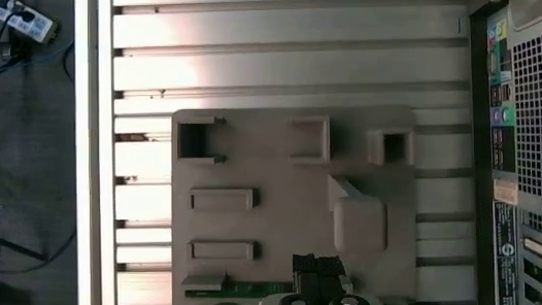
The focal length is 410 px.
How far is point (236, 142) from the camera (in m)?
0.37
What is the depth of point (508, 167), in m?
0.32
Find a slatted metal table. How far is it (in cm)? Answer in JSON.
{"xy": [293, 0], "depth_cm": 37.6}
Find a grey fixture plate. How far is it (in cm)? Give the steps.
Location: (273, 164)
Opposite edges: (172, 215), (415, 210)
Size in the image = sqrt((415 - 172)**2 + (215 - 210)**2) = 243 px
Physical size ~ 21.7 cm
Distance = focal length * physical size / size in the image = 410 * 21.7 / 243 = 36.6 cm
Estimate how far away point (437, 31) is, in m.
0.37
